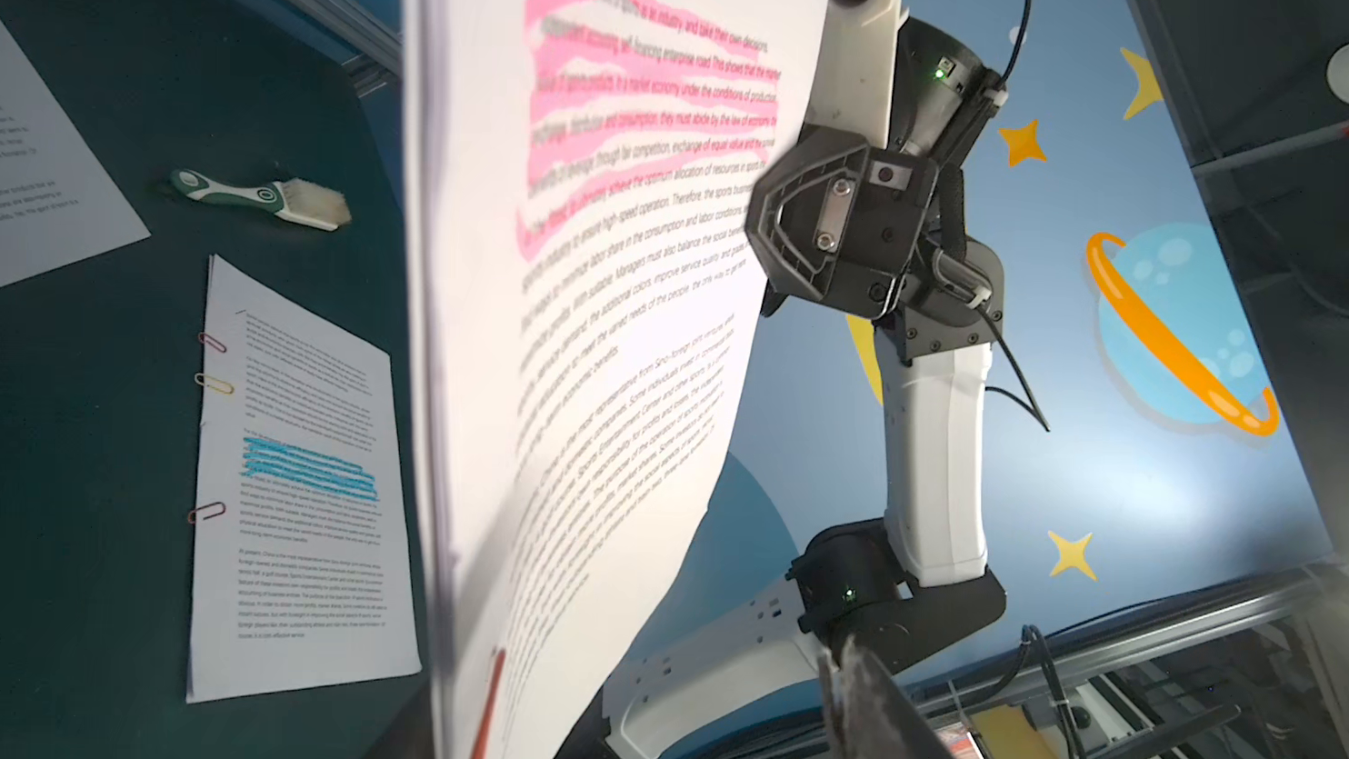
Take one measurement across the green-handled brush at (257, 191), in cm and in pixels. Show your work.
Real span ~ 16.4 cm
Edge pixels: (171, 172), (349, 213)
Span in the image = sqrt((349 - 171)**2 + (213 - 172)**2) = 183 px
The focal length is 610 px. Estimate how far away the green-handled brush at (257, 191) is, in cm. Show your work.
Distance from the camera = focal length * real span / span in the image = 610 * 16.4 / 183 = 54.7 cm
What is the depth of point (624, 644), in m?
0.202
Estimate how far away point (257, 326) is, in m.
0.487
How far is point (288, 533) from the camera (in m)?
0.447
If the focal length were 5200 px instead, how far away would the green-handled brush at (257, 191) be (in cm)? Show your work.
Distance from the camera = focal length * real span / span in the image = 5200 * 16.4 / 183 = 466.0 cm
